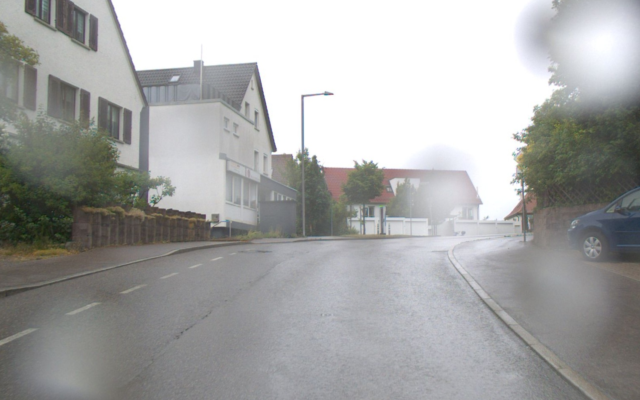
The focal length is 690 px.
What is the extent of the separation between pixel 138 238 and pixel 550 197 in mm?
12120

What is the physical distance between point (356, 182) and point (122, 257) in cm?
2772

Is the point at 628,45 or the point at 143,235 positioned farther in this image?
the point at 143,235

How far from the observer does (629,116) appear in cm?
1473

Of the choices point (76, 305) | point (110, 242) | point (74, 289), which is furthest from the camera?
point (110, 242)

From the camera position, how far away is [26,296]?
10.2 metres

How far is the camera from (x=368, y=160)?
44111 mm

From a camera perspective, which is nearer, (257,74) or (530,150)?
(530,150)

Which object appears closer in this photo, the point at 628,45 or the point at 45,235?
the point at 628,45

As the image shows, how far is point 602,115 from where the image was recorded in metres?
15.5

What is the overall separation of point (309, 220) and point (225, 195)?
2855 cm

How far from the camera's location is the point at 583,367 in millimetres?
5883

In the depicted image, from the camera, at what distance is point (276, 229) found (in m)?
40.6

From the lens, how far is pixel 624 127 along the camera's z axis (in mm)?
14908

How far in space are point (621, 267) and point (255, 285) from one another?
267 inches

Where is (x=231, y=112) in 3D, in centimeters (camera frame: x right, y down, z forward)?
(-480, -457, 3794)

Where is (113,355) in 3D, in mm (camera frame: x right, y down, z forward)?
(-1941, 1394, 6585)

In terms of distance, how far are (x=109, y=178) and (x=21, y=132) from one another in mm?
4651

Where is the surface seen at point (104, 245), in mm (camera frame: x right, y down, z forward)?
(-5699, 1138, 18587)

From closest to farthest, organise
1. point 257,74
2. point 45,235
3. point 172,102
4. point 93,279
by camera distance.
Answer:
1. point 93,279
2. point 45,235
3. point 172,102
4. point 257,74

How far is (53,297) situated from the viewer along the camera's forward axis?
9.98m

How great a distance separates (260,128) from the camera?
48.0m

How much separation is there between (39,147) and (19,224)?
6.90 feet
